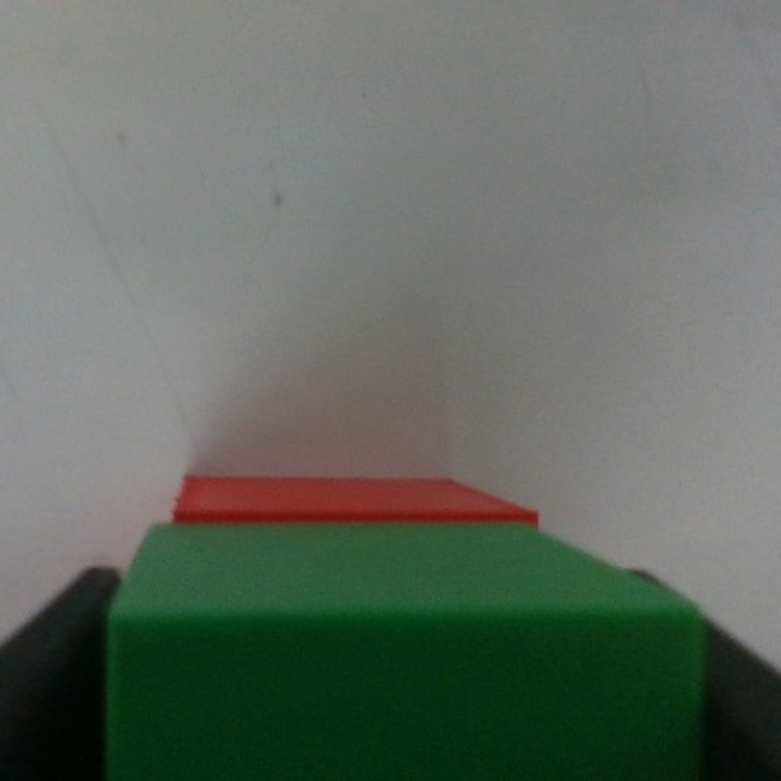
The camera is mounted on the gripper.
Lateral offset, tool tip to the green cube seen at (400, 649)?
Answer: Right: 3 millimetres.
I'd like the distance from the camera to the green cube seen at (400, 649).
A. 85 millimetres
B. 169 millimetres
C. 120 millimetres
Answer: A.
